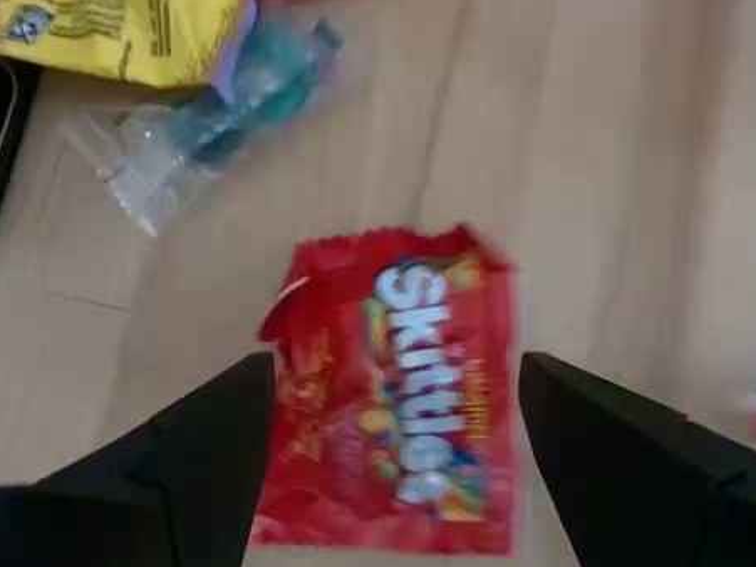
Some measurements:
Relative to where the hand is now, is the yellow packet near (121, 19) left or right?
left

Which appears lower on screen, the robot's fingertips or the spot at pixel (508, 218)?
the robot's fingertips

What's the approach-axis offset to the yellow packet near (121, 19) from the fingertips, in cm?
4.4 centimeters

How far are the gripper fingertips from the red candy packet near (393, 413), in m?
0.018 meters

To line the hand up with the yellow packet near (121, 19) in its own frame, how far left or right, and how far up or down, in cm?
6.4 centimeters left; 6.7 centimeters up

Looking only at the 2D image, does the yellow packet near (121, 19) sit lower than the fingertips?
no

